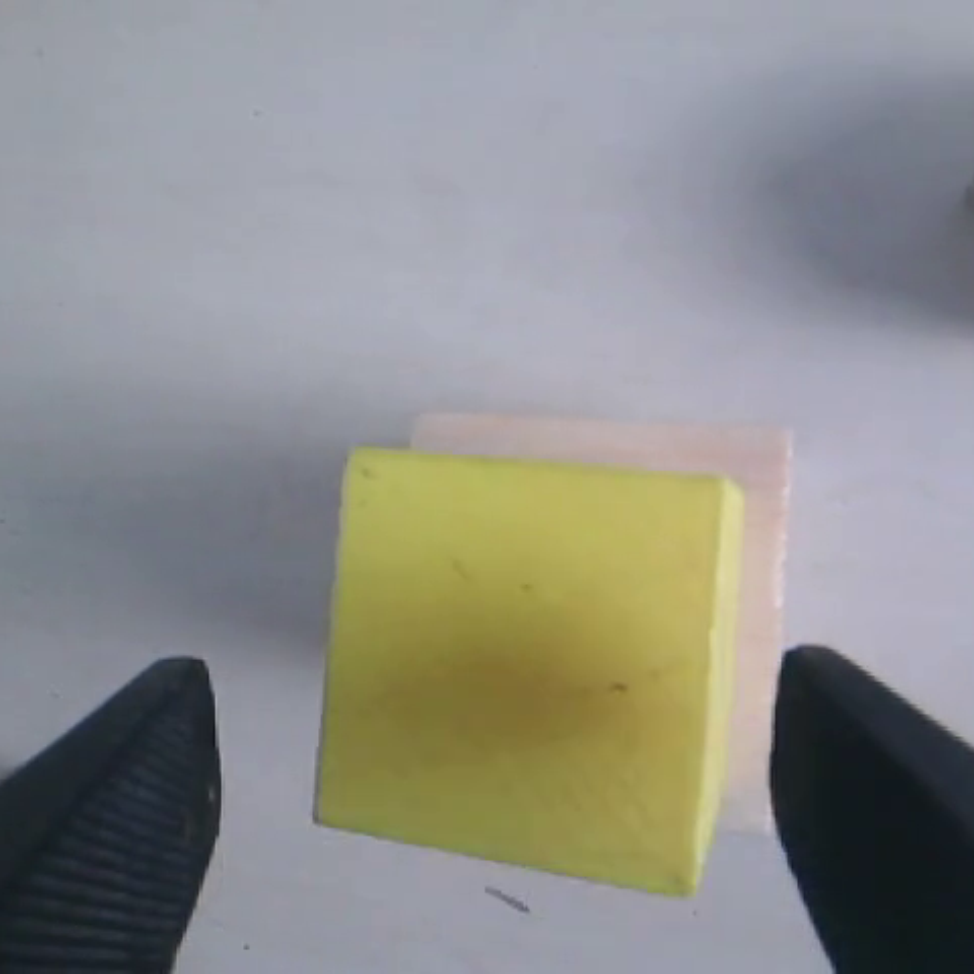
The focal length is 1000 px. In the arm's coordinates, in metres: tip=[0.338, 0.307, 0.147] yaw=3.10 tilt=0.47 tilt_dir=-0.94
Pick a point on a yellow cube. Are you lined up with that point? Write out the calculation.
Yellow cube: pixel (536, 613)
Spot straight below the gripper: (546, 676)
Gap right in the picture ≈ -0.001 m
Gap up in the picture ≈ 0.009 m
Picture right, in the arm's axes = (cos(yaw), sin(yaw)) = (cos(3.10), sin(3.10)) = (-0.999, 0.042)
Picture up, in the arm's axes = (-sin(yaw), cos(yaw)) = (-0.042, -0.999)
Move = gap right × picture right + gap up × picture up = -0.001 × (-0.999, 0.042) + 0.009 × (-0.042, -0.999) = (0.001, -0.009) m
New position = tip + move = (0.338, 0.307) + (0.001, -0.009) = (0.339, 0.298) m
Length of the move = √(0.001² + (-0.009)²) = 0.009 m
Lined up (within 0.02 m)? 0.009 < 0.02, so yes
